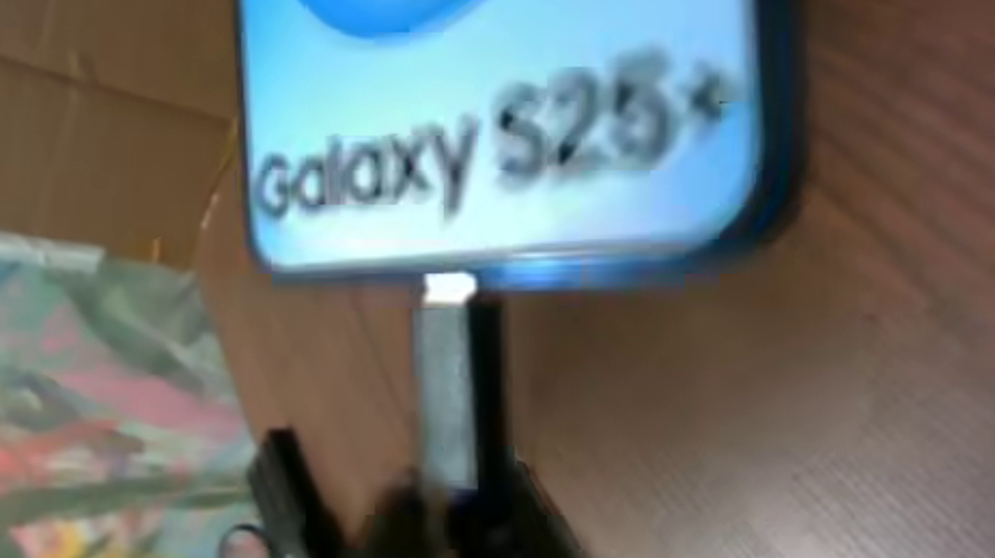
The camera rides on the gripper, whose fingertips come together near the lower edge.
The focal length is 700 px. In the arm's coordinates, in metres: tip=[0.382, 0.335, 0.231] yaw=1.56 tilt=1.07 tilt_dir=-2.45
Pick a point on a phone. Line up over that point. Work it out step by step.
Phone: at (436, 31)
Spot straight below the gripper: (963, 515)
Gap right in the image ≈ 0.028 m, ignoring height (the point only appears left of the landing spot because of the viewpoint)
Gap up in the image ≈ 0.053 m
Image right, in the arm's axes = (cos(yaw), sin(yaw)) = (cos(1.56), sin(1.56)) = (0.011, 1.000)
Image up, in the arm's axes = (-sin(yaw), cos(yaw)) = (-1.000, 0.011)
Move = gap right · image right + gap up · image up = 0.028 · (0.011, 1.000) + 0.053 · (-1.000, 0.011) = (-0.053, 0.029) m
Target = tip + move = (0.382, 0.335) + (-0.053, 0.029) = (0.329, 0.364) m
Length of the move = √((-0.053)² + 0.029²) = 0.060 m
Lined up already (within 0.02 m)? 0.060 ≥ 0.02, so no
